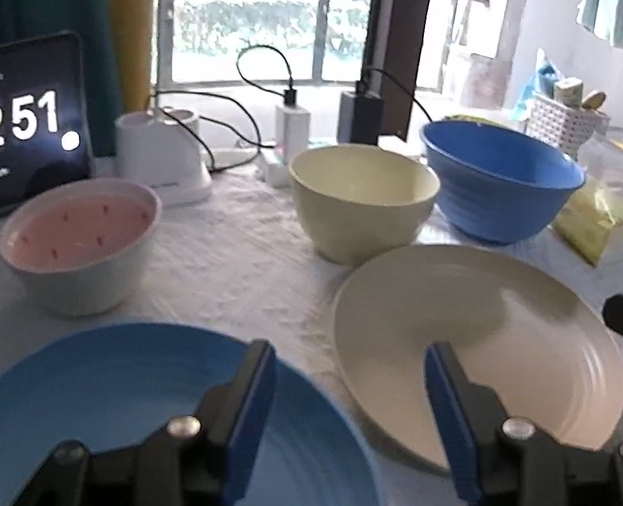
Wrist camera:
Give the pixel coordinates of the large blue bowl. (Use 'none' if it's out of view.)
(501,179)
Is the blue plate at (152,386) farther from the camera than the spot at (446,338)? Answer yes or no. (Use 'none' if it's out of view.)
No.
